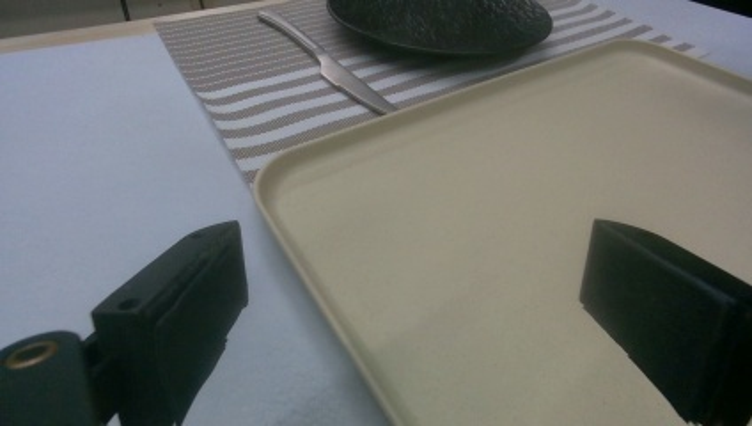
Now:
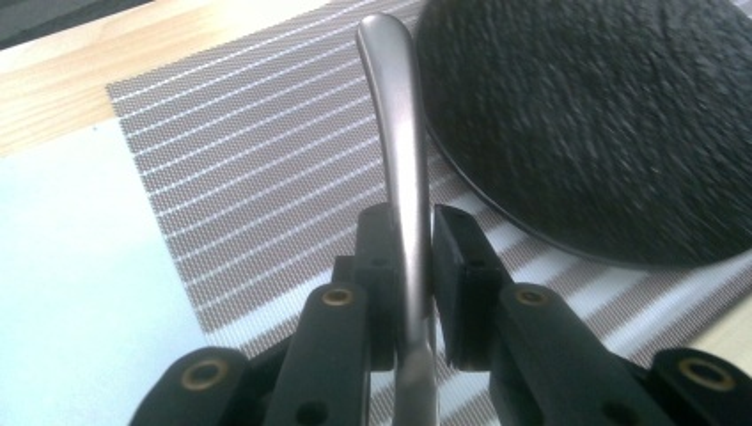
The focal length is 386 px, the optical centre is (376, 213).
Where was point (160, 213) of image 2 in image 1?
[175, 58]
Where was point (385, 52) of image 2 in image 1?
out of view
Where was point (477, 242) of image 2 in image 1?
on the gripper
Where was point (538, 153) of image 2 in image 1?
[399, 35]
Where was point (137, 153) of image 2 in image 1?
[166, 41]
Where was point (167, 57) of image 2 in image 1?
[190, 15]
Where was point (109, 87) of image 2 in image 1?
[154, 23]
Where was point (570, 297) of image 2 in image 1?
[418, 86]
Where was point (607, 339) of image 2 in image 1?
[439, 100]
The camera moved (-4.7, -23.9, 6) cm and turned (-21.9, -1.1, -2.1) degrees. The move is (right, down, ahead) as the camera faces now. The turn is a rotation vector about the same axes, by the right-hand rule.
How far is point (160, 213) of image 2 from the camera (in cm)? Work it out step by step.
In image 1: (175, 58)
Lens distortion: small
Corrected for the turn = (175, 58) rotated by (21.9, 1.1, 2.1) degrees = (139, -164)
Parallax in y = -164 - 213 = -377 px
Pixels from centre = -164 - 213 = -377 px
Depth = (focal length * move down - pixels from centre * move ahead) / parallax = (386 * (-23.9) - (-377) * 6) / (-377) = (-9225.4 - (-2262)) / (-377) = -6963.4 / (-377) = 18.5 cm
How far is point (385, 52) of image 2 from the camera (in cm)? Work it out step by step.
In image 1: out of view, so can't triangulate
Depth by eye ≈ 10.8 cm
